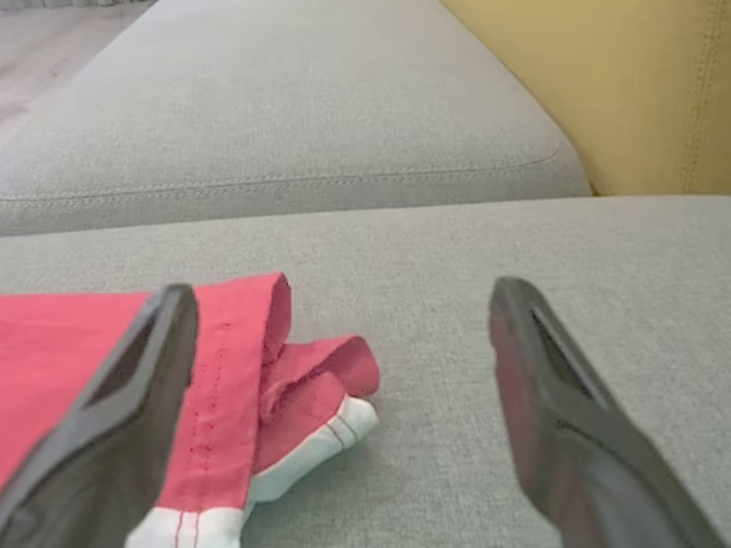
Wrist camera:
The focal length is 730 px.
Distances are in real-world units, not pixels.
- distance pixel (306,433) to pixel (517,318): 14.0 cm.
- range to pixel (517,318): 9.9 cm.
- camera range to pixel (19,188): 60.1 cm.
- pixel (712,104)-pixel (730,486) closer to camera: Pixel (730,486).
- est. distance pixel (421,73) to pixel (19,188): 40.7 cm.
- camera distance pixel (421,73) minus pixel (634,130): 13.0 cm.
